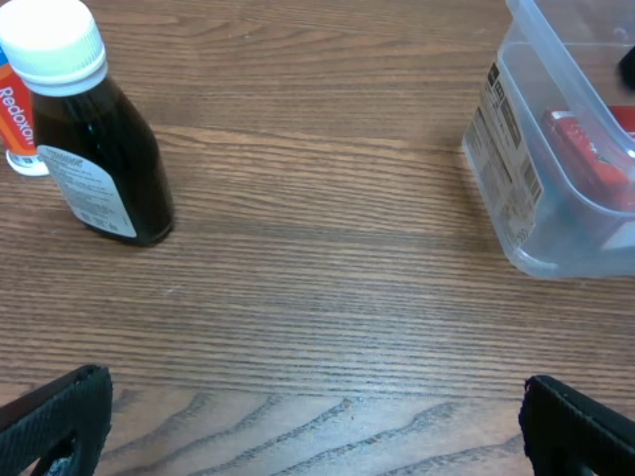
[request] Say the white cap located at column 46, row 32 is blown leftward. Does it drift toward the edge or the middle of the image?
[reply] the edge
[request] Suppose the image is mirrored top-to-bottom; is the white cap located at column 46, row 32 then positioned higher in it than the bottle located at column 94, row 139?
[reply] no
